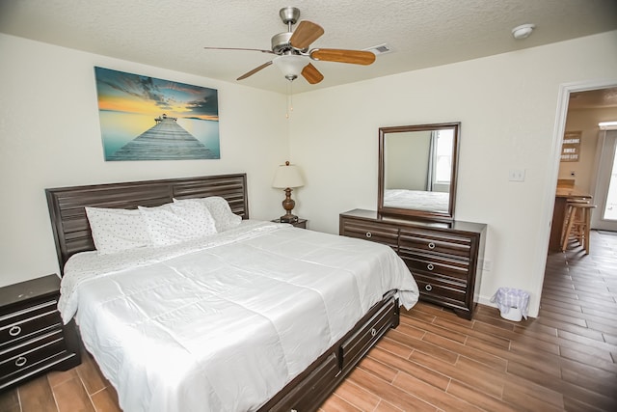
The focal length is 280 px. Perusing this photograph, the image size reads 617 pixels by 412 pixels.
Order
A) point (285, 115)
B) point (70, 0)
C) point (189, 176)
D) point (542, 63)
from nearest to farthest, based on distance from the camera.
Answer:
point (70, 0) < point (542, 63) < point (189, 176) < point (285, 115)

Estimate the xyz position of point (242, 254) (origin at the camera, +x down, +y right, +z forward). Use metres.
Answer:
(0.40, -0.55, 2.38)

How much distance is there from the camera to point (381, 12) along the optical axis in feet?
6.14

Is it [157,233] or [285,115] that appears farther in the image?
[285,115]

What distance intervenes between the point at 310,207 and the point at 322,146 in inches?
38.0

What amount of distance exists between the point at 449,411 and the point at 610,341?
1.77 metres

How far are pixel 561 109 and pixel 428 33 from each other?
54.3 inches

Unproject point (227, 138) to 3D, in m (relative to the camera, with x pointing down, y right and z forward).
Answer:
(-0.87, -1.04, 3.65)

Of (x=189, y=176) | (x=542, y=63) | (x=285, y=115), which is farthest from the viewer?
(x=285, y=115)

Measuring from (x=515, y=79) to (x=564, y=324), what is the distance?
229 cm

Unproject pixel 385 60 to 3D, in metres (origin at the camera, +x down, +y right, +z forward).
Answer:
(-1.44, 0.76, 2.81)

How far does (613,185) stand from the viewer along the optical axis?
5512mm

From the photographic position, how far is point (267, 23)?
2.00 metres

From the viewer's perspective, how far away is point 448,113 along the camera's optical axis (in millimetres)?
3018

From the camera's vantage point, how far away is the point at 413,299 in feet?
8.43

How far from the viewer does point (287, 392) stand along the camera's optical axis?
1.50 metres

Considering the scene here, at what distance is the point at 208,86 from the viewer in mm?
3381

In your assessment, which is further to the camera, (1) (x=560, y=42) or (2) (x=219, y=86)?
(2) (x=219, y=86)

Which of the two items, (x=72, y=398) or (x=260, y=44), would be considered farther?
(x=260, y=44)

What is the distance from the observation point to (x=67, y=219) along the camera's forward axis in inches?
95.0

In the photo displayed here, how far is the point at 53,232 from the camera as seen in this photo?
7.80 feet

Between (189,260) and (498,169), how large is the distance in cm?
298

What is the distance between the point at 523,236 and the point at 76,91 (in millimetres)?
4283
